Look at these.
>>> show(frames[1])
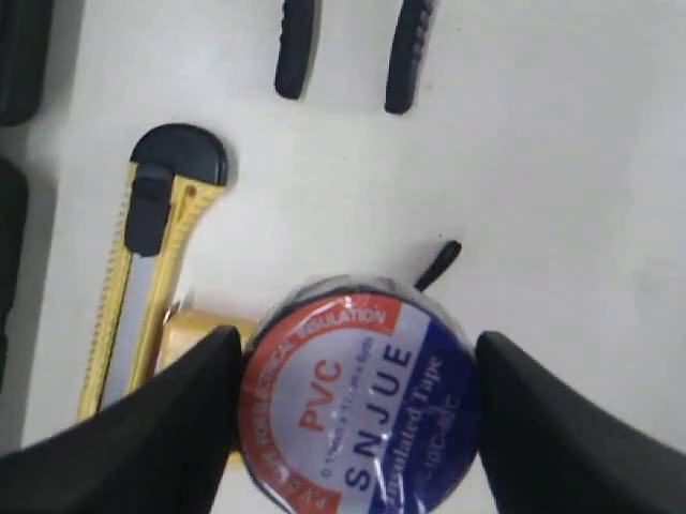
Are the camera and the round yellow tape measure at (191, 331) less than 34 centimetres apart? Yes.
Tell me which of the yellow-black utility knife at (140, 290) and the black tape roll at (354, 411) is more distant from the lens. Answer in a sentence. It's the yellow-black utility knife.
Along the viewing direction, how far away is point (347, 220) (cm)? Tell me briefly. Estimated at 21.6 centimetres.
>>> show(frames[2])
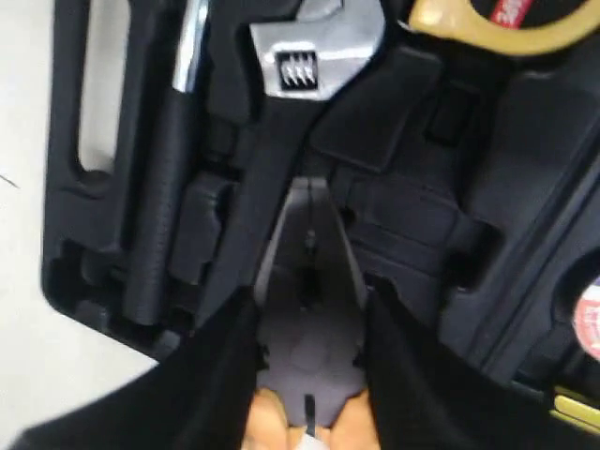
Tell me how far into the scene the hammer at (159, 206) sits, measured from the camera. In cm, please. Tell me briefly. 22.3 centimetres from the camera.
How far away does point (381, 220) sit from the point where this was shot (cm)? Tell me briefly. 21.6 centimetres.
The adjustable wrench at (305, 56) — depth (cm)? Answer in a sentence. That's 17.7 centimetres.
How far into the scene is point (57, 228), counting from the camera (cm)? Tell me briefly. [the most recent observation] Depth: 25.5 centimetres.
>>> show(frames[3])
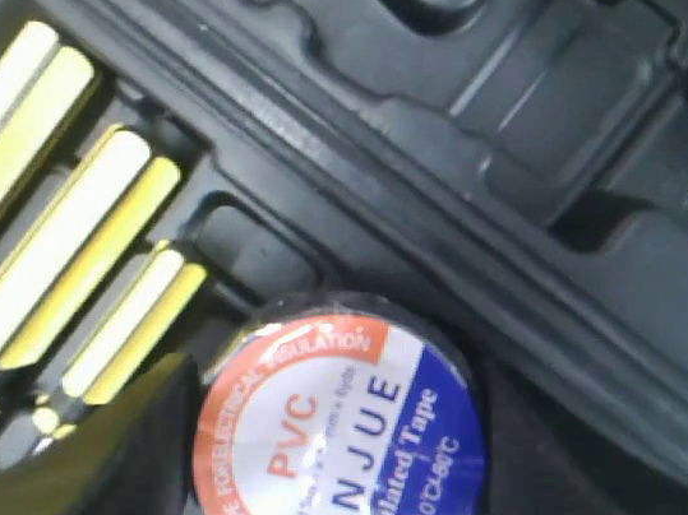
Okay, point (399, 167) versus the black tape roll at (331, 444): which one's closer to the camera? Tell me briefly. the black tape roll at (331, 444)
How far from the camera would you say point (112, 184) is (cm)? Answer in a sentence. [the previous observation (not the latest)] Point (112, 184) sits about 22.6 centimetres away.
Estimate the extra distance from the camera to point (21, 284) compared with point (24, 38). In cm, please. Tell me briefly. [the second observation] 8.4 centimetres.
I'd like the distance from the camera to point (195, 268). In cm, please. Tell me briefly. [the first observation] Roughly 21.9 centimetres from the viewpoint.
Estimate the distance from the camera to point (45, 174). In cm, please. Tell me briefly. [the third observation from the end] 21.4 centimetres or so.
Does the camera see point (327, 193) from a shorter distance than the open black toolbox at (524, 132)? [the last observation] Yes.
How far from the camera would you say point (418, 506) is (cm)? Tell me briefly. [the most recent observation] 10.8 centimetres, roughly.
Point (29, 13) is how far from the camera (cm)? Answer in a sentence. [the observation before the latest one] I'd estimate 24.5 centimetres.
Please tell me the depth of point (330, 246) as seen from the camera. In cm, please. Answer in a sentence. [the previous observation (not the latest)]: Point (330, 246) sits about 10.5 centimetres away.
